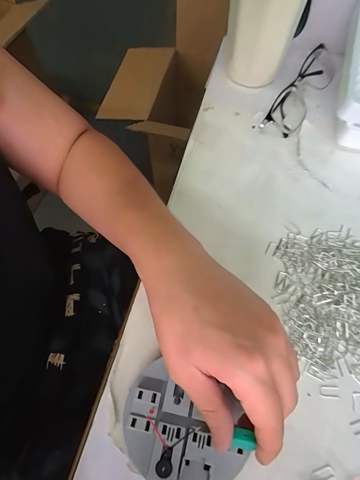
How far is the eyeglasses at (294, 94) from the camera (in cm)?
34.6
